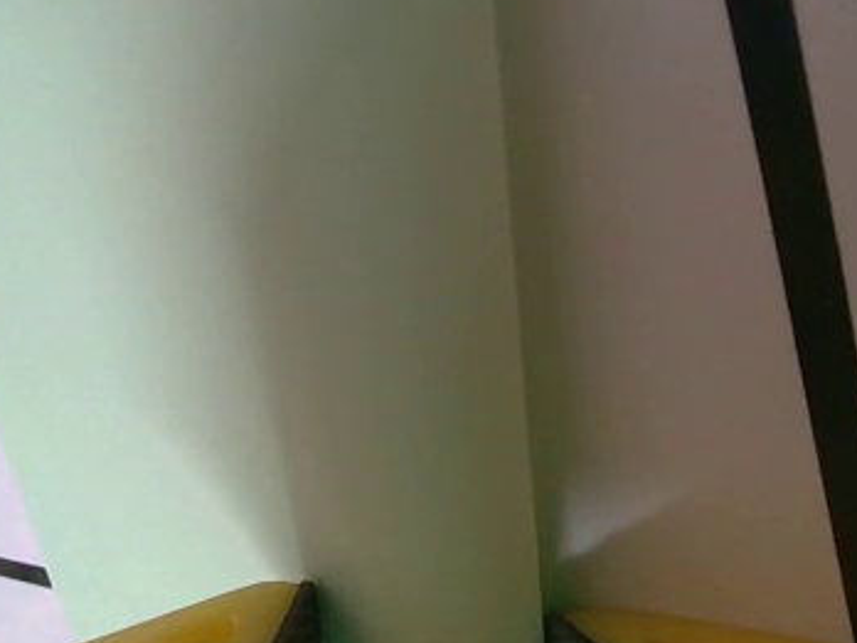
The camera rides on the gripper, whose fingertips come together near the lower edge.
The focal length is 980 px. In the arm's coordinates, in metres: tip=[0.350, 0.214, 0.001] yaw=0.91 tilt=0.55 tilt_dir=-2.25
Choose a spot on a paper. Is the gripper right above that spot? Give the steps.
Paper: pixel (193, 158)
Where the gripper would land: (459, 625)
Offset right in the image ≈ -0.018 m
Offset up in the image ≈ 0.047 m
Image right, in the arm's axes = (cos(yaw), sin(yaw)) = (cos(0.91), sin(0.91)) = (0.614, 0.790)
Image up, in the arm's axes = (-sin(yaw), cos(yaw)) = (-0.790, 0.614)
Move = offset right × image right + offset up × image up = -0.018 × (0.614, 0.790) + 0.047 × (-0.790, 0.614) = (-0.048, 0.015) m
New position = tip + move = (0.350, 0.214) + (-0.048, 0.015) = (0.302, 0.229) m
Distance to move = √((-0.048)² + 0.015²) = 0.050 m
Lined up (within 0.02 m)? 0.050 ≥ 0.02, so no
